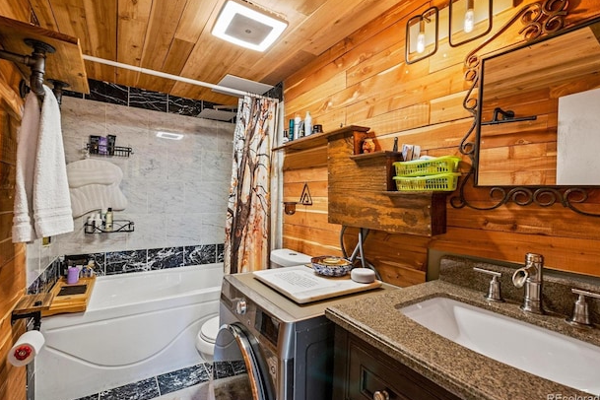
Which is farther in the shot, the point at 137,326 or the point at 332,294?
the point at 137,326

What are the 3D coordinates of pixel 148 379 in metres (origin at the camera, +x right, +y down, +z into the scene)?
(-1.09, 1.29, 2.08)

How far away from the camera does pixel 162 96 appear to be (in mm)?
2931

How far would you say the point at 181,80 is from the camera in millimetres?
2094

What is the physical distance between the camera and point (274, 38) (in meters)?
1.73

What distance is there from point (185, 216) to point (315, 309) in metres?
2.36

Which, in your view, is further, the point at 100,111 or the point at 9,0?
the point at 100,111

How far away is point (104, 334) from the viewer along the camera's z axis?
76.8 inches

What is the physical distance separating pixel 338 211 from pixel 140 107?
7.70 ft

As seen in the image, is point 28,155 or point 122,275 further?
point 122,275

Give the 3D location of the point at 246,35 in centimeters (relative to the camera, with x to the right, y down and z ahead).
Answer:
(-32, -98, 171)

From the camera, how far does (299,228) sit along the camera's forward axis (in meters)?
2.31

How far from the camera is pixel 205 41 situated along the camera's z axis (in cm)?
188

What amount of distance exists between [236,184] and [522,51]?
192cm

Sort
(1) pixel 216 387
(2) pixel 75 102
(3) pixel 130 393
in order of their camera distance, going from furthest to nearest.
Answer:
(2) pixel 75 102 > (3) pixel 130 393 > (1) pixel 216 387

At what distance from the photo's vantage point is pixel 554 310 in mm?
926

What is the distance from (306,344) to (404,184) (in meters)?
0.77

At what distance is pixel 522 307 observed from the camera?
37.8 inches

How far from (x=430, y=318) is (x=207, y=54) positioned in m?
2.10

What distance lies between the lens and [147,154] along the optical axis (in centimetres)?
286

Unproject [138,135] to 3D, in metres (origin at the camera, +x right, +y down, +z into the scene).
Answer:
(-1.59, -0.63, 2.81)

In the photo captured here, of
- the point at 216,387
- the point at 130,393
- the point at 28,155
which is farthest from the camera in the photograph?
the point at 130,393

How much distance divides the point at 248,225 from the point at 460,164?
162 centimetres
